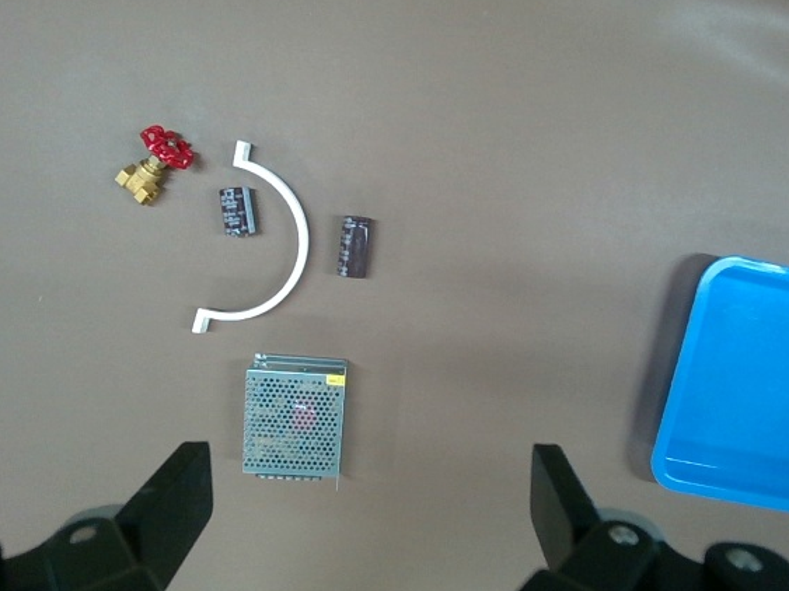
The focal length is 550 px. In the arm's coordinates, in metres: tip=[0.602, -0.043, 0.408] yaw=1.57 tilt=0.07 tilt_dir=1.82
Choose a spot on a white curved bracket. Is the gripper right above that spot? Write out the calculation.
White curved bracket: at (243, 149)
Spot straight below the gripper: (370, 299)
Gap right in the picture ≈ -0.122 m
Gap up in the picture ≈ 0.155 m
Picture right, in the arm's axes = (cos(yaw), sin(yaw)) = (cos(1.57), sin(1.57)) = (0.001, 1.000)
Picture up, in the arm's axes = (-sin(yaw), cos(yaw)) = (-1.000, 0.001)
Move = gap right * picture right + gap up * picture up = -0.122 * (0.001, 1.000) + 0.155 * (-1.000, 0.001) = (-0.155, -0.122) m
Goal = tip + move = (0.602, -0.043) + (-0.155, -0.122) = (0.447, -0.165) m
Length of the move = sqrt((-0.155)^2 + (-0.122)^2) = 0.197 m
Lined up (within 0.02 m)? 0.197 >= 0.02, so no
